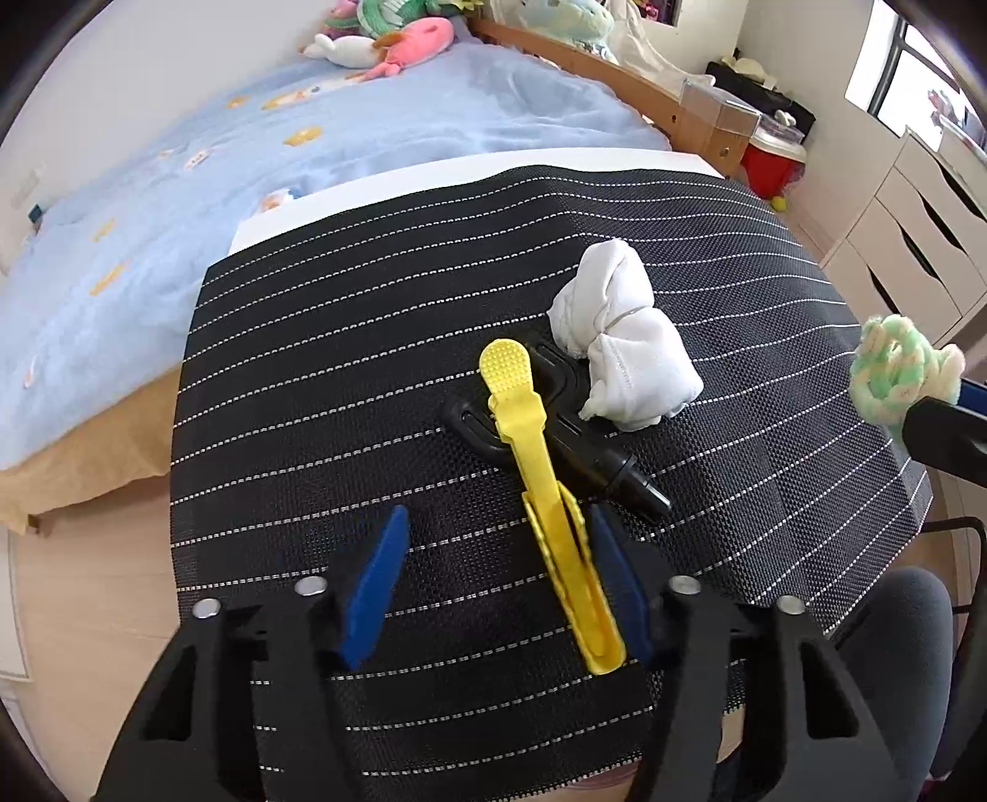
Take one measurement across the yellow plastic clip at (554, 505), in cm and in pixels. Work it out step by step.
True span ~ 1.6 cm
Opposite edges: (526, 515), (575, 498)
Span in the image = sqrt((575 - 526)**2 + (515 - 498)**2) = 52 px
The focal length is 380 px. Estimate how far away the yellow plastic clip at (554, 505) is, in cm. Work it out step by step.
Distance from the camera = focal length * true span / span in the image = 380 * 1.6 / 52 = 11.7 cm
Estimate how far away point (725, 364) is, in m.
0.153
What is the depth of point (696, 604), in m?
0.065
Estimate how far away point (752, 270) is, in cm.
18.0
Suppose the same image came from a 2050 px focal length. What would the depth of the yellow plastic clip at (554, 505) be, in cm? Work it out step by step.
Distance from the camera = focal length * true span / span in the image = 2050 * 1.6 / 52 = 63.1 cm
